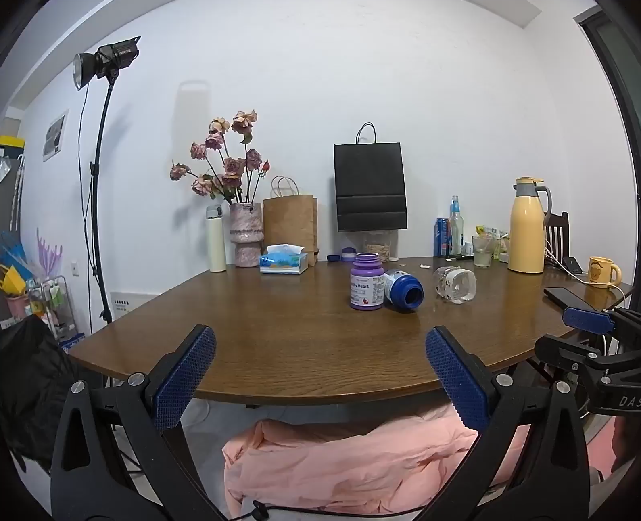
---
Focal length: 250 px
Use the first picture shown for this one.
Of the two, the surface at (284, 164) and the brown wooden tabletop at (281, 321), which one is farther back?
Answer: The surface at (284, 164) sits farther back.
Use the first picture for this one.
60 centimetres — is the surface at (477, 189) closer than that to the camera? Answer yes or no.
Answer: no
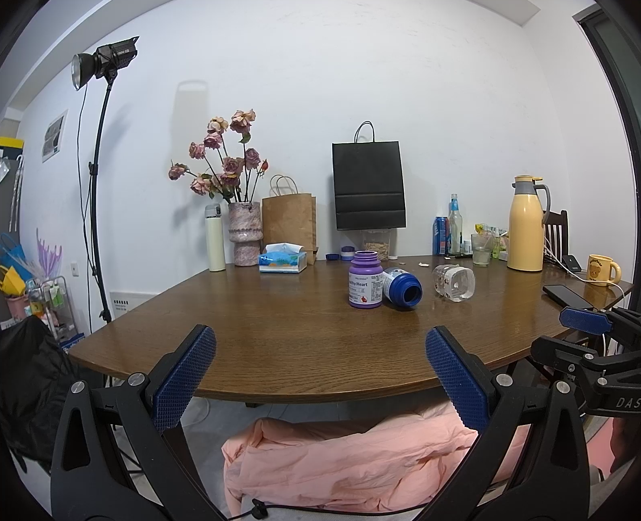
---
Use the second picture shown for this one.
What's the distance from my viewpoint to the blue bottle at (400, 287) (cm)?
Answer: It's about 41.9 centimetres away.
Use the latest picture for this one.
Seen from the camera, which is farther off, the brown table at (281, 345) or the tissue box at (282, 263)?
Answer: I think the tissue box.
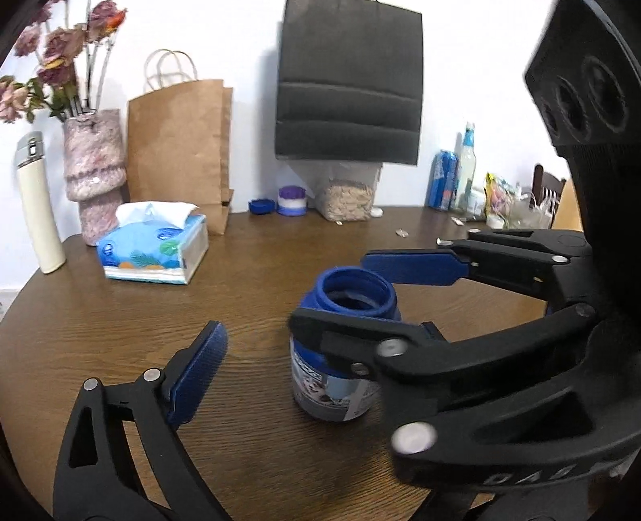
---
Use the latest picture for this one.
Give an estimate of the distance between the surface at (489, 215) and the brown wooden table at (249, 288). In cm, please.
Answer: Estimated: 65.8 centimetres.
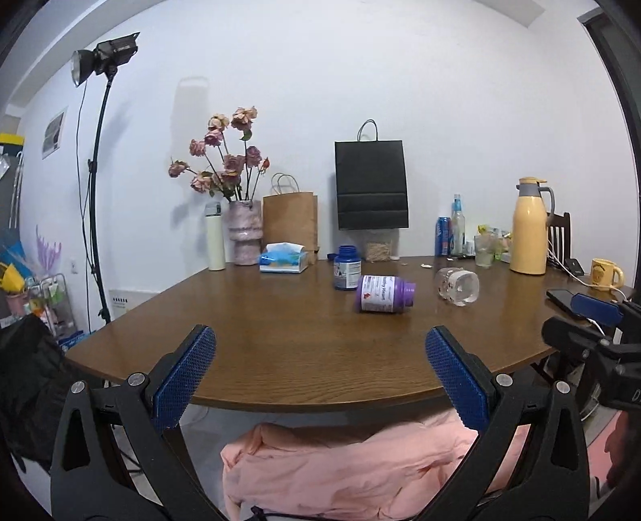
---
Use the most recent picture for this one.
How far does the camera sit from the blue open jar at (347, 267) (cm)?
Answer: About 56.0 centimetres from the camera.
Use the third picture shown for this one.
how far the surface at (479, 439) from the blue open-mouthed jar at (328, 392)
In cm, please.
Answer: I get 10.4 centimetres.
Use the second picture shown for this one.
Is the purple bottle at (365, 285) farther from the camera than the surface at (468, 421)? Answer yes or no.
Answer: yes
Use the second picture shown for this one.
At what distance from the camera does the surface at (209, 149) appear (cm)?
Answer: Looks like 92.6 centimetres.
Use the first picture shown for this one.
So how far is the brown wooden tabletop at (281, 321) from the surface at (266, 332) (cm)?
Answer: Just about 4.7 centimetres.
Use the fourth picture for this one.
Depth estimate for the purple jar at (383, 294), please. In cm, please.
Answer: Estimated at 42.0 centimetres.
